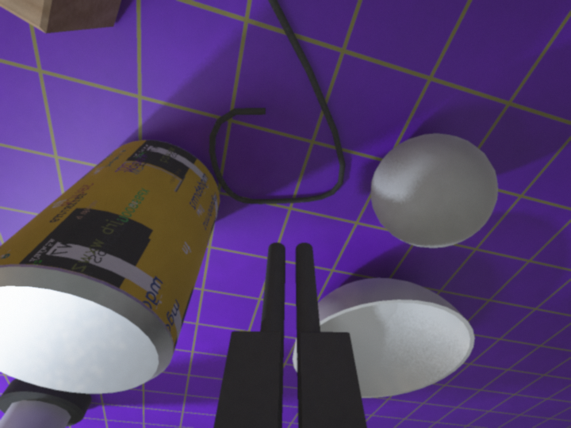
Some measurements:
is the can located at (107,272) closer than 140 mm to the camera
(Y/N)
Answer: Y
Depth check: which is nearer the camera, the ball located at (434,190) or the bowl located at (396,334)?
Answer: the ball
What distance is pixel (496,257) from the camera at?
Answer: about 23 cm
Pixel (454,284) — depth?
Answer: about 25 cm
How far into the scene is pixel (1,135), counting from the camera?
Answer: about 17 cm
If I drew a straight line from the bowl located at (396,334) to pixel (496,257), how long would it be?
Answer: about 11 cm
